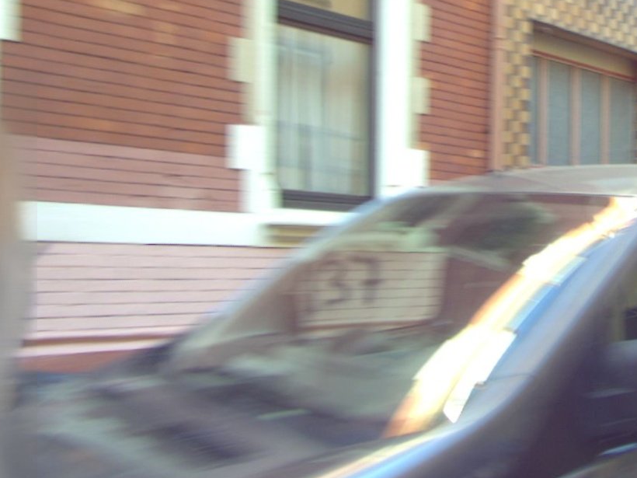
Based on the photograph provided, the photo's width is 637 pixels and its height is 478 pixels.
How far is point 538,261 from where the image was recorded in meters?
1.98

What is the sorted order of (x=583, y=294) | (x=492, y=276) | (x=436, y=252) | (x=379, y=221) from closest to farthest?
(x=492, y=276)
(x=436, y=252)
(x=379, y=221)
(x=583, y=294)

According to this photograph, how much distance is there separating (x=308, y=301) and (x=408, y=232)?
2.08 feet

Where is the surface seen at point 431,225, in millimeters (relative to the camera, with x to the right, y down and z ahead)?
(360, -43, 2445)

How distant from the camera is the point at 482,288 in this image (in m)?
2.00

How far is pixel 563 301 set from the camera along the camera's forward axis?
3.10 m

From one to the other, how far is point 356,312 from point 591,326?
3.96 ft

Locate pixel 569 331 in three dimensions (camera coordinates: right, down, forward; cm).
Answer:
(103, 37, 306)

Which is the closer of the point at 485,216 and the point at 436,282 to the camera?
the point at 436,282

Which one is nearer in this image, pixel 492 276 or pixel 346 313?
pixel 492 276

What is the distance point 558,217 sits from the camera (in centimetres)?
215

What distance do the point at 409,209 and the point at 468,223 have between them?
0.40 metres

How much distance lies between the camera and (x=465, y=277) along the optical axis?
6.71 feet

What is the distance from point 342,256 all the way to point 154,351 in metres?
0.74

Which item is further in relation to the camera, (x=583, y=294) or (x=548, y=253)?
(x=583, y=294)

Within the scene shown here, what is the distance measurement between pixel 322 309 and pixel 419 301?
0.43 metres

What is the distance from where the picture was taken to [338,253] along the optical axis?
2861 mm

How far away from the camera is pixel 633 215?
6.61ft

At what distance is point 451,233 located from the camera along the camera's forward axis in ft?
7.53

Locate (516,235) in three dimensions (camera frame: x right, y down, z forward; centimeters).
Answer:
(56, -1, 213)

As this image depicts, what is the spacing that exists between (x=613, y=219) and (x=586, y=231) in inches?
3.9

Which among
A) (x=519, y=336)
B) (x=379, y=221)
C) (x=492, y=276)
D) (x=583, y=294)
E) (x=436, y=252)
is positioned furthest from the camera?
(x=519, y=336)

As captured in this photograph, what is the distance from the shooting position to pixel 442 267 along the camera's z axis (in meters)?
2.15
